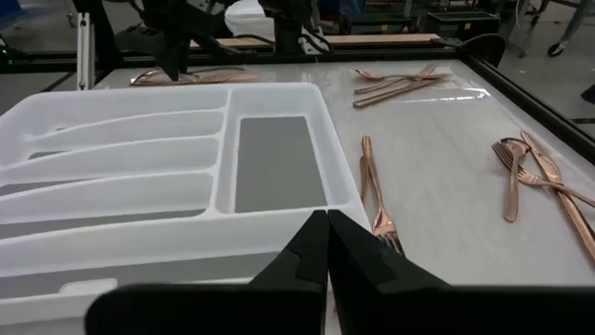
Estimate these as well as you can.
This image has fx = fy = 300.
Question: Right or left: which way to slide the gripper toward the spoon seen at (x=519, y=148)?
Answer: Right.

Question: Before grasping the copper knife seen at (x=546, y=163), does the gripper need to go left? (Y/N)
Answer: N.

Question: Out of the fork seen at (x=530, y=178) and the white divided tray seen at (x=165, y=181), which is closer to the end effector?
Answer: The white divided tray.

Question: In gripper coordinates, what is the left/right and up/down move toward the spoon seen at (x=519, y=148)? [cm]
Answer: Right: 26.5 cm; down: 5.1 cm.

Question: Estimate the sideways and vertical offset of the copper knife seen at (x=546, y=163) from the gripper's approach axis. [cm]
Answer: Right: 28.8 cm; down: 6.4 cm.

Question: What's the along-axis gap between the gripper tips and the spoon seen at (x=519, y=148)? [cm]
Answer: Approximately 26.4 cm.

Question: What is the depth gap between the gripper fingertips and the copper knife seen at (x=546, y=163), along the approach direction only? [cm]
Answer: Approximately 24.6 cm.

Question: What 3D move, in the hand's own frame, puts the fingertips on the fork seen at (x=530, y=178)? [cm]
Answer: Right: 25.3 cm; down: 7.3 cm; forward: 22.0 cm.

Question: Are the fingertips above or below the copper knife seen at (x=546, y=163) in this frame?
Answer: Below.

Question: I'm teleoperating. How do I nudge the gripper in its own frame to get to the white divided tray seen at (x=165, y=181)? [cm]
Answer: Left: 13.8 cm; down: 5.7 cm; forward: 17.0 cm.

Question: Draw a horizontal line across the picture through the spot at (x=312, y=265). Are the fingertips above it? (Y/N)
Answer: Y.

